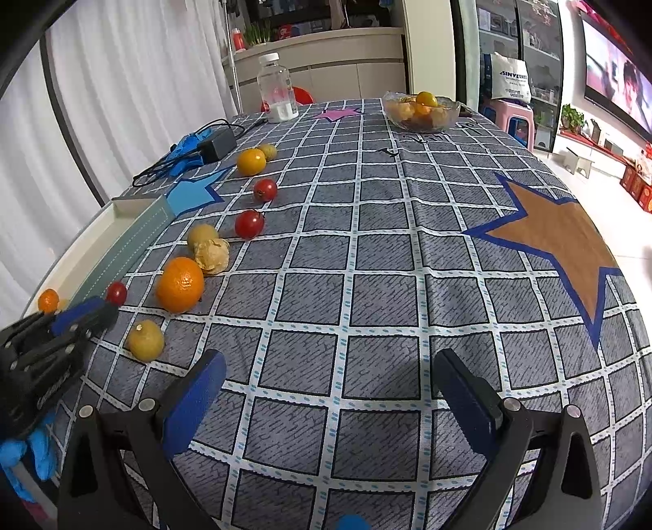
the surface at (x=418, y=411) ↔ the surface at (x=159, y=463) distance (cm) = 10.3
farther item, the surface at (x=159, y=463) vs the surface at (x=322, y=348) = surface at (x=322, y=348)
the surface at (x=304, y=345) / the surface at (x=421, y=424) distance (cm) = 7.1
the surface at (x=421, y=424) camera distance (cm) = 9.3
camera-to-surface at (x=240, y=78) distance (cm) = 114.9
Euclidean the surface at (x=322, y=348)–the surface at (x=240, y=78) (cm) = 175.4
